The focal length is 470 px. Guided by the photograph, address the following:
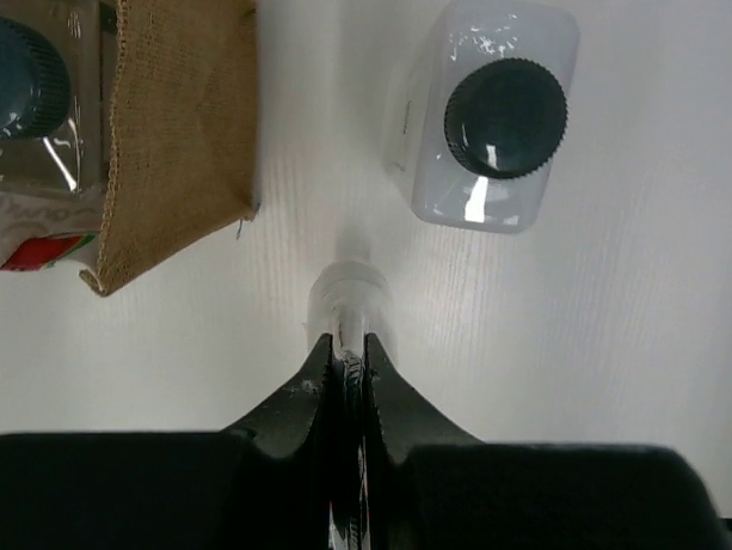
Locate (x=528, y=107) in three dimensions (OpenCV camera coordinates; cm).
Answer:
(4.9, -5.1, 14.2)

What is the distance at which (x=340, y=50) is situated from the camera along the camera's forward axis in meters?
0.295

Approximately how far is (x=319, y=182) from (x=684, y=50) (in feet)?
0.822

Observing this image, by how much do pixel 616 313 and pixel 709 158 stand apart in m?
0.123

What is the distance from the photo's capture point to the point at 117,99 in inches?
6.18

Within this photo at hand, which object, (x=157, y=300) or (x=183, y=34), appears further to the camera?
(x=157, y=300)

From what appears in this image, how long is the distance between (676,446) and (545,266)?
203 millimetres

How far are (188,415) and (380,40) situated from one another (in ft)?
1.028

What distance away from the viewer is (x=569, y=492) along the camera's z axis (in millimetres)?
32

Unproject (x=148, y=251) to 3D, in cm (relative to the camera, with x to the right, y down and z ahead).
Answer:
(-9.5, -1.0, 20.4)

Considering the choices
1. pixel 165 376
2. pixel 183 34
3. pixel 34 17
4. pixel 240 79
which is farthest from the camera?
pixel 165 376

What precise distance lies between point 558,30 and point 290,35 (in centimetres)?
19.5

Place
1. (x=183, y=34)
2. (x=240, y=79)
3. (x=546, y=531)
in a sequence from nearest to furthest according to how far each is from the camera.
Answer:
(x=546, y=531), (x=183, y=34), (x=240, y=79)

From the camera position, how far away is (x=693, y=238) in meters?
0.336

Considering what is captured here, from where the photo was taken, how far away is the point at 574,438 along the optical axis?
383 mm

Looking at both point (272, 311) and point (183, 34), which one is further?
point (272, 311)

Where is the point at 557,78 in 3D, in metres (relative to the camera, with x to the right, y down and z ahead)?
(0.059, -0.061, 0.145)

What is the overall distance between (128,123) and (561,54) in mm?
149

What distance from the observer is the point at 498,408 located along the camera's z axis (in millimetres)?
375

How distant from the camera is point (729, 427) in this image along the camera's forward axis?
38.4 cm

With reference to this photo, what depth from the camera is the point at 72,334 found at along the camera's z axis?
1.157 feet

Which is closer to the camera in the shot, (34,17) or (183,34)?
(34,17)

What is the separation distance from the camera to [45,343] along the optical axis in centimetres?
35.5
